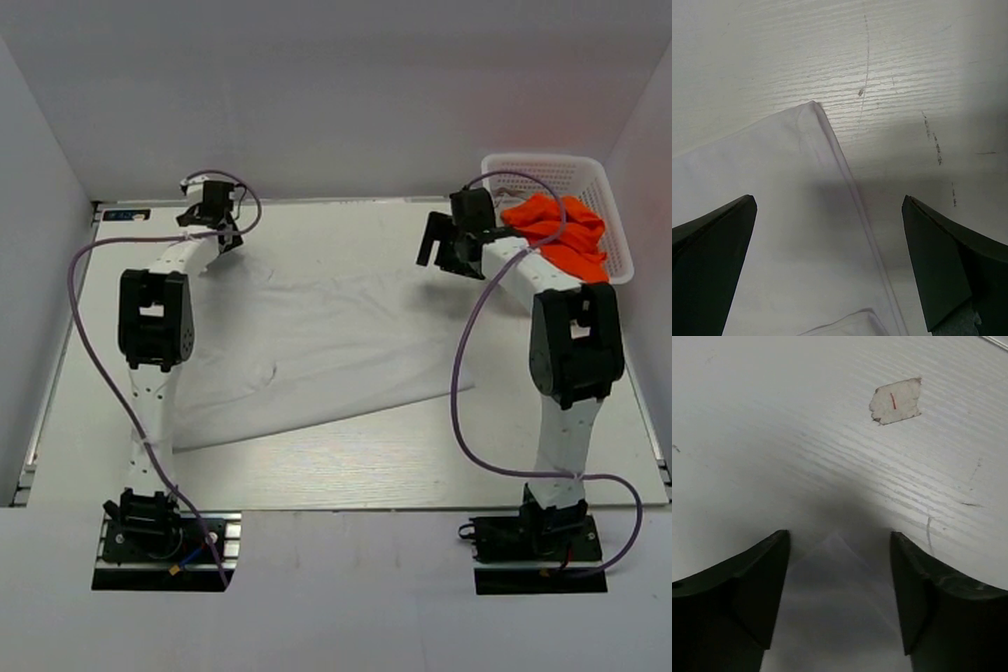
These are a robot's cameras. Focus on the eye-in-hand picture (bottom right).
how far away is the torn sticker at 896,401 from the camera in this shot
Say it as you would aloud. Six inches
distance camera pixel 710,459
Say it as you would aloud. Six inches
How far is pixel 881,582 from where the picture was taken? Say it as you would aloud. Six inches
